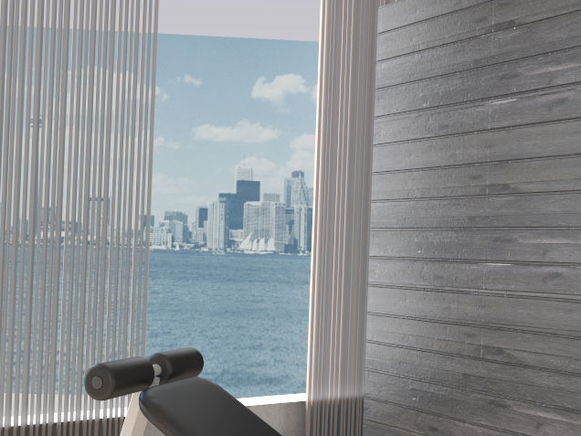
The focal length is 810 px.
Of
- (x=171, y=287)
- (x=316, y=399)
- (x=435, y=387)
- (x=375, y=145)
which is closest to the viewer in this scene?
(x=435, y=387)

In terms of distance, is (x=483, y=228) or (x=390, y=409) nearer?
(x=483, y=228)

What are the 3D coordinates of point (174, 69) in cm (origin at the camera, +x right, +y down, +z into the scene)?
(-469, -603, 3278)

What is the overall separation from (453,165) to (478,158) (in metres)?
0.13

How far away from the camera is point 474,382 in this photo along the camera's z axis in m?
3.19

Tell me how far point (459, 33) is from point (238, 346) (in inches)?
1182

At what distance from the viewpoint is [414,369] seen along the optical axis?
3.44 metres

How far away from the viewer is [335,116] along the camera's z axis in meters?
4.22

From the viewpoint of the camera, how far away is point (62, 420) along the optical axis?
11.1 feet

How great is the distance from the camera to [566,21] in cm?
298

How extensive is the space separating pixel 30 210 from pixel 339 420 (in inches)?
77.3

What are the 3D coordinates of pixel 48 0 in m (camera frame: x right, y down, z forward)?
(-0.98, -0.89, 3.26)

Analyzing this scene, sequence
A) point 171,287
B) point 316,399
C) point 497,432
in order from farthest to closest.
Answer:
point 171,287, point 316,399, point 497,432

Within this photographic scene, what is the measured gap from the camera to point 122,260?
3.45 meters

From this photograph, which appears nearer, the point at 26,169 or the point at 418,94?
the point at 26,169

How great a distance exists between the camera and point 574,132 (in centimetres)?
293

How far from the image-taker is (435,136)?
3434 mm

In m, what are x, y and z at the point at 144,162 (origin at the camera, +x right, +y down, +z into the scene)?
(-0.64, -0.24, 3.52)

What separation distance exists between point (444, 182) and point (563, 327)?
2.56 feet

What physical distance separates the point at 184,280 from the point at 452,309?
2966 centimetres

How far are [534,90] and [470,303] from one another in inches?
33.0

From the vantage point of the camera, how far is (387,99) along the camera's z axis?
3668mm

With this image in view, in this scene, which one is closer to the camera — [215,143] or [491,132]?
[491,132]
